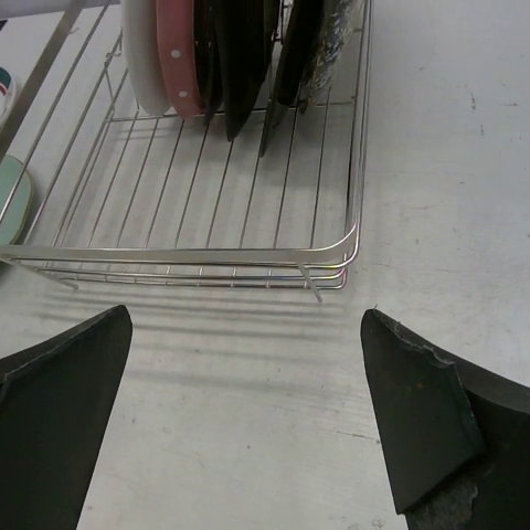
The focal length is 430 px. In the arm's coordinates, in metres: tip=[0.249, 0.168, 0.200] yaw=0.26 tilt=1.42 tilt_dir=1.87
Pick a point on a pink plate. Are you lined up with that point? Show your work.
Pink plate: pixel (168, 32)
Where the gripper would land, going straight down: (322, 423)
Offset right in the picture ≈ -0.079 m
Offset up in the picture ≈ 0.263 m
Picture right, in the arm's axes = (cos(yaw), sin(yaw)) = (cos(0.26), sin(0.26)) = (0.966, 0.257)
Picture up, in the arm's axes = (-sin(yaw), cos(yaw)) = (-0.257, 0.966)
Move = offset right × picture right + offset up × picture up = -0.079 × (0.966, 0.257) + 0.263 × (-0.257, 0.966) = (-0.144, 0.234) m
Target = tip + move = (0.249, 0.168) + (-0.144, 0.234) = (0.105, 0.402) m
Length of the move = √((-0.144)² + 0.234²) = 0.275 m
Lined up (within 0.02 m)? 0.275 ≥ 0.02, so no
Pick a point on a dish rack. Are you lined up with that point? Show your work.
Dish rack: pixel (148, 199)
Where the gripper would land, going straight down: (322, 423)
Offset right in the picture ≈ -0.163 m
Offset up in the picture ≈ 0.228 m
Picture right, in the arm's axes = (cos(yaw), sin(yaw)) = (cos(0.26), sin(0.26)) = (0.966, 0.257)
Picture up, in the arm's axes = (-sin(yaw), cos(yaw)) = (-0.257, 0.966)
Move = offset right × picture right + offset up × picture up = -0.163 × (0.966, 0.257) + 0.228 × (-0.257, 0.966) = (-0.216, 0.178) m
Target = tip + move = (0.249, 0.168) + (-0.216, 0.178) = (0.033, 0.346) m
Length of the move = √((-0.216)² + 0.178²) = 0.280 m
Lined up (within 0.02 m)? 0.280 ≥ 0.02, so no
